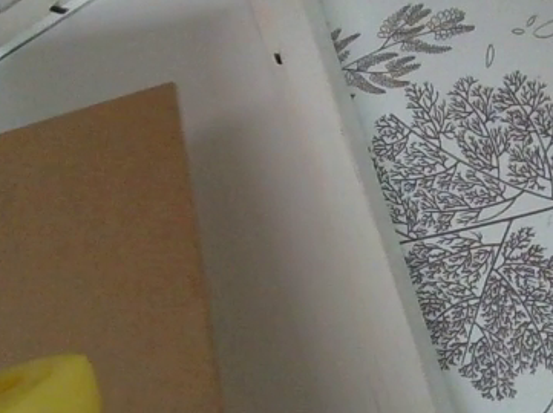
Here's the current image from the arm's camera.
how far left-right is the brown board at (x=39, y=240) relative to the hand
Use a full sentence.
I need to move sideways to line up with the brown board at (x=39, y=240), and the move is 4.5 in to the left.

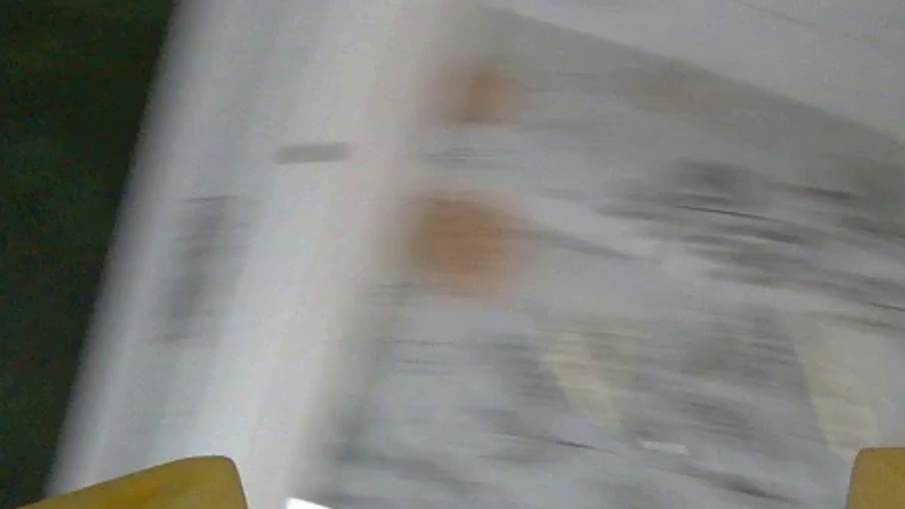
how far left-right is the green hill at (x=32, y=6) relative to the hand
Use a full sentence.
I need to move sideways to line up with the green hill at (x=32, y=6), and the move is 6.2 in to the left.

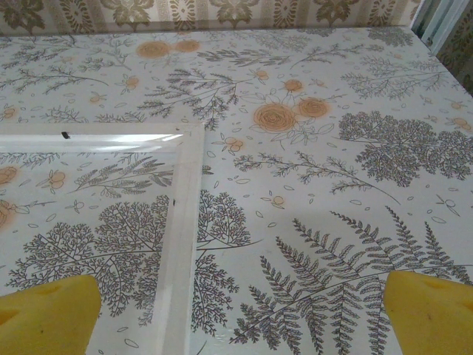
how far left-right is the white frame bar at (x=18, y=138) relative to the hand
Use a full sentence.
I need to move sideways to line up with the white frame bar at (x=18, y=138), and the move is 7.6 in to the left.

